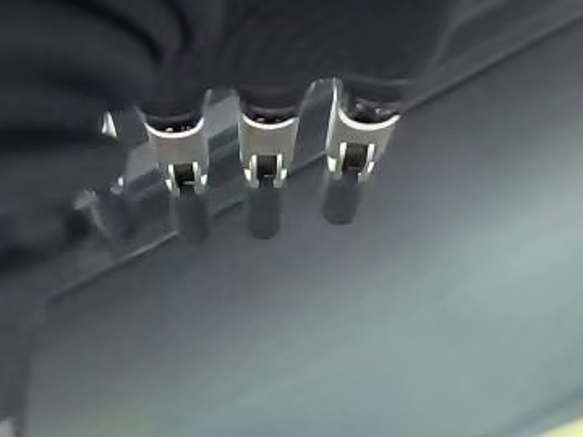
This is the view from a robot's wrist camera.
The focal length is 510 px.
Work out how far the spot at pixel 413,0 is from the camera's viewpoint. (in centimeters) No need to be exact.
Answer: 8 cm.
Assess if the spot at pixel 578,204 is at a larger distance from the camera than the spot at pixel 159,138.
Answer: Yes.
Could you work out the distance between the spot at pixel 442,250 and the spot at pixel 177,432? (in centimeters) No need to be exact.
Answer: 28 cm.
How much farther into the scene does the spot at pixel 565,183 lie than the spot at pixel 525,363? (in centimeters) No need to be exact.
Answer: 7 cm.
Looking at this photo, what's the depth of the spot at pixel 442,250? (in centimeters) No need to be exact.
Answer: 47 cm.
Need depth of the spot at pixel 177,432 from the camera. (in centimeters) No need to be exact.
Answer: 39 cm.
